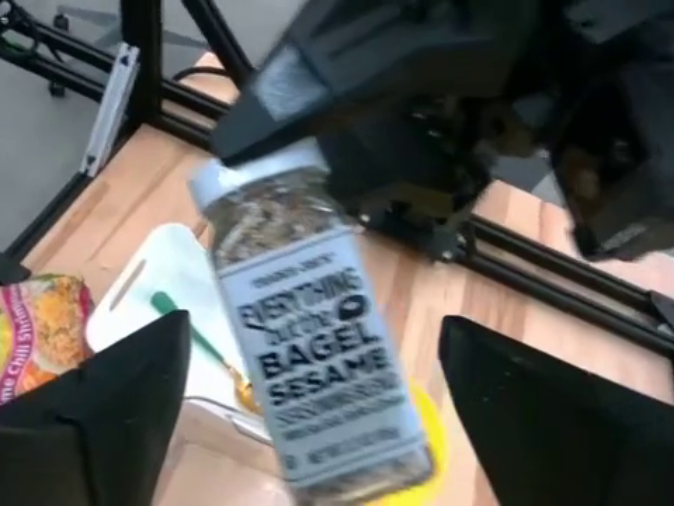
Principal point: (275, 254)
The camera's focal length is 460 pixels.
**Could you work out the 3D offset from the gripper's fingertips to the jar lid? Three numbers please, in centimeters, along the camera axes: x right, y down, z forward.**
(-2.7, -3.9, 2.0)

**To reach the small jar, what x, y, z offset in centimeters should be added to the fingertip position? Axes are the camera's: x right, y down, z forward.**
(0.9, 3.1, 1.4)

